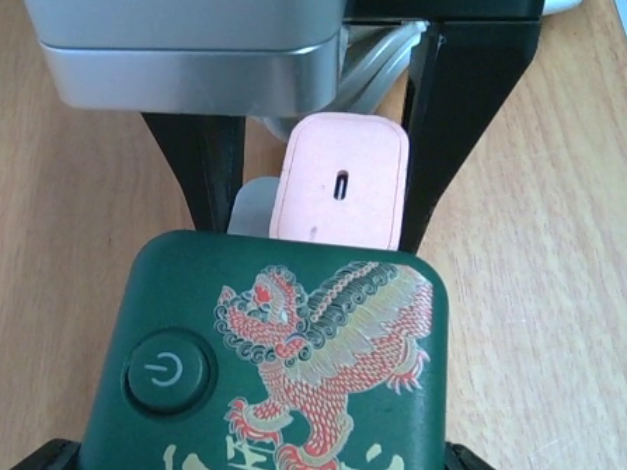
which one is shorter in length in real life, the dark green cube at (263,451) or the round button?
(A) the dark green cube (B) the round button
B
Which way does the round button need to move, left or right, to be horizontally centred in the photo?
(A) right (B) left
A
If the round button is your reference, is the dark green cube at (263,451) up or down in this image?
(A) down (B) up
A
